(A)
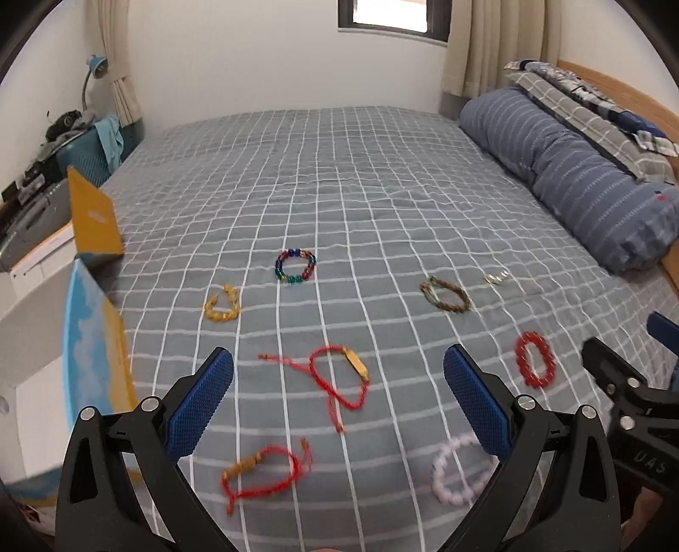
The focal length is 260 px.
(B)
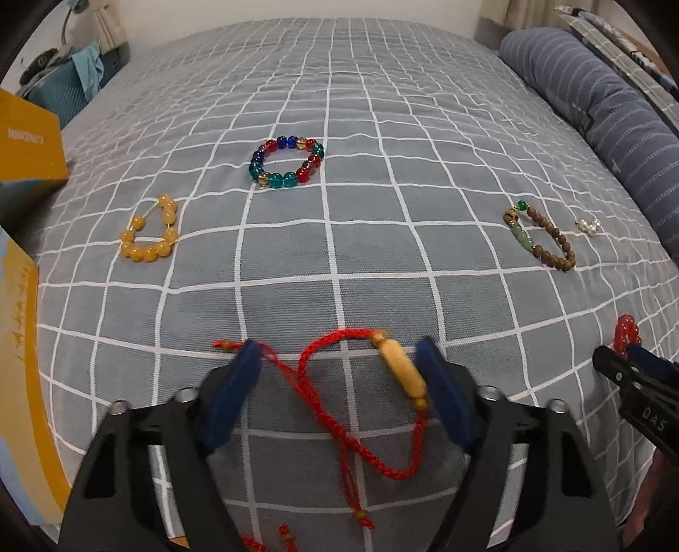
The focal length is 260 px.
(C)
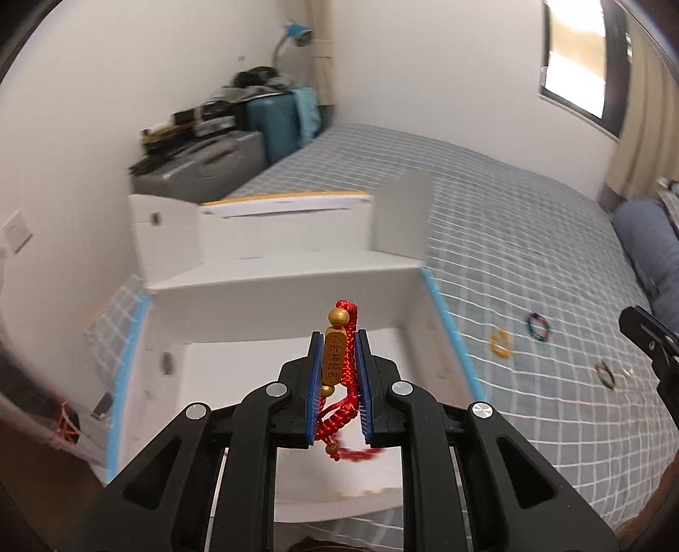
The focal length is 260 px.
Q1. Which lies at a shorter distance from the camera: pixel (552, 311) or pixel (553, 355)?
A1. pixel (553, 355)

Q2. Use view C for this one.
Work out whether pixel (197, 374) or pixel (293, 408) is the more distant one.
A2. pixel (197, 374)

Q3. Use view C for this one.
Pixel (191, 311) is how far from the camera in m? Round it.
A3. 0.29 m

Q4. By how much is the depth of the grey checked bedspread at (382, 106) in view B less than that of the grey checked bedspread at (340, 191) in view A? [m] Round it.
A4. 0.27 m

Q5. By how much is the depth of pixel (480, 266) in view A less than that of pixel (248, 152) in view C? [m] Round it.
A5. 0.43 m

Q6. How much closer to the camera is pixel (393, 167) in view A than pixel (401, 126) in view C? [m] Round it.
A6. 0.42 m

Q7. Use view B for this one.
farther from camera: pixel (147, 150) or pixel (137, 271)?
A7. pixel (147, 150)

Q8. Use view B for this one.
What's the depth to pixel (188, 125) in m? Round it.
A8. 0.23 m

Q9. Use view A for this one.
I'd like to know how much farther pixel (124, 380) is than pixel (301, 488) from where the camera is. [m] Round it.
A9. 0.03 m

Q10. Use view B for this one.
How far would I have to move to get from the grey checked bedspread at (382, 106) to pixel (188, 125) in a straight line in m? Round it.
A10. 0.23 m

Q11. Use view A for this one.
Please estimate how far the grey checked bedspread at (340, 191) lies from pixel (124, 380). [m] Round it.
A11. 0.50 m

